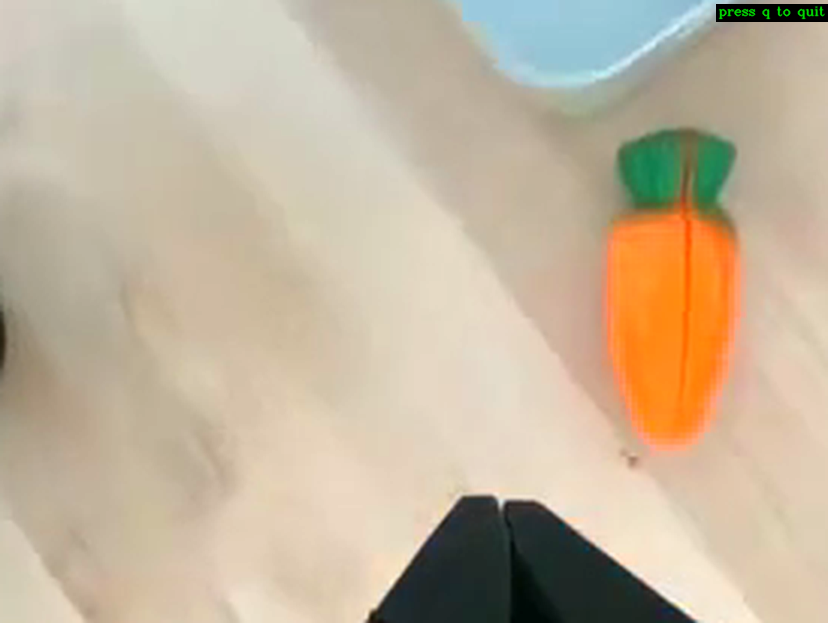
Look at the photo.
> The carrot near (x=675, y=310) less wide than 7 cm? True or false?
true
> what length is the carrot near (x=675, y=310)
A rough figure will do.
About 9 cm.
